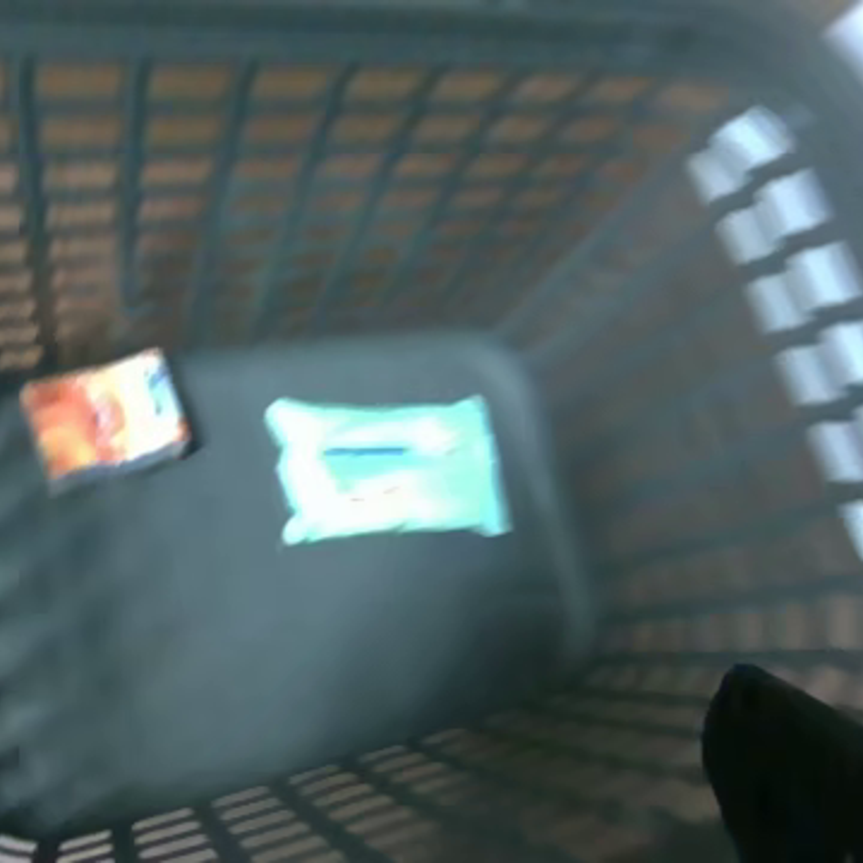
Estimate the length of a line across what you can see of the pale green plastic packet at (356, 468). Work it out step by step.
Actual size ≈ 13.3 cm
Opposite edges: (278, 471), (496, 463)
Size in pixels = sqrt((496 - 278)^2 + (471 - 463)^2) = 218 px
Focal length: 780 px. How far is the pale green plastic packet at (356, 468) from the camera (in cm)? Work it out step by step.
Depth = focal length * actual size / size in pixels = 780 * 13.3 / 218 = 47.6 cm
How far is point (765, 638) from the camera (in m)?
0.354
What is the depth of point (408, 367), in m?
0.484
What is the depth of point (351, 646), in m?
0.416
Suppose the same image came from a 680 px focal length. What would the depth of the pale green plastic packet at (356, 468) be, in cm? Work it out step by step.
Depth = focal length * actual size / size in pixels = 680 * 13.3 / 218 = 41.5 cm
